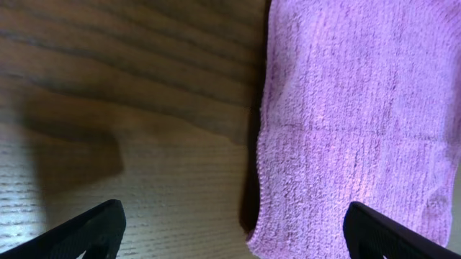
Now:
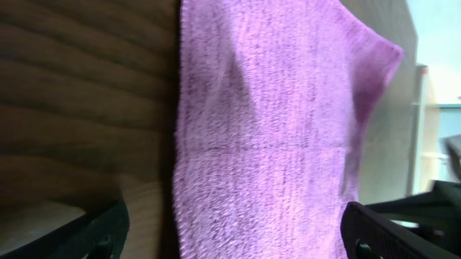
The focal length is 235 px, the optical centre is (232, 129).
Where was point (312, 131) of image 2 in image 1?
[390, 119]
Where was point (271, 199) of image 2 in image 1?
[341, 179]
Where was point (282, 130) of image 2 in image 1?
[356, 116]
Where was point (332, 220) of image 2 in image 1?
[412, 217]
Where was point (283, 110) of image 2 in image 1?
[358, 97]
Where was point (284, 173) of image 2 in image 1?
[355, 157]
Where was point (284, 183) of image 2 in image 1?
[355, 166]
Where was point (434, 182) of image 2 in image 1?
out of view
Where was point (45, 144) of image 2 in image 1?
[181, 109]
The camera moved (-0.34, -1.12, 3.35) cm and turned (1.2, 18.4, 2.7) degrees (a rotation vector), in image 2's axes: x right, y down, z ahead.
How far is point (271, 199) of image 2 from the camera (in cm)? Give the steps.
In image 1: (341, 179)
Lens distortion: small
Without the rotation = (341, 179) rotated by (-1.2, -18.4, -2.7) degrees = (261, 176)
Shift in y = 176 - 199 = -23 px
Pixels from centre = 176 - 129 = 47 px
Depth = (focal length * move down - pixels from centre * move ahead) / shift = (235 * (-1.12) - 47 * 3.35) / (-23) = (-263.2 - 157.45) / (-23) = -420.65 / (-23) = 18.3 cm
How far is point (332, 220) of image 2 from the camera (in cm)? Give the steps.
In image 1: (412, 217)
Lens distortion: small
Without the rotation = (412, 217) rotated by (-1.2, -18.4, -2.7) degrees = (317, 202)
Shift in y = 202 - 220 = -18 px
Pixels from centre = 202 - 129 = 73 px
Depth = (focal length * move down - pixels from centre * move ahead) / shift = (235 * (-1.12) - 73 * 3.35) / (-18) = (-263.2 - 244.55) / (-18) = -507.75 / (-18) = 28.2 cm
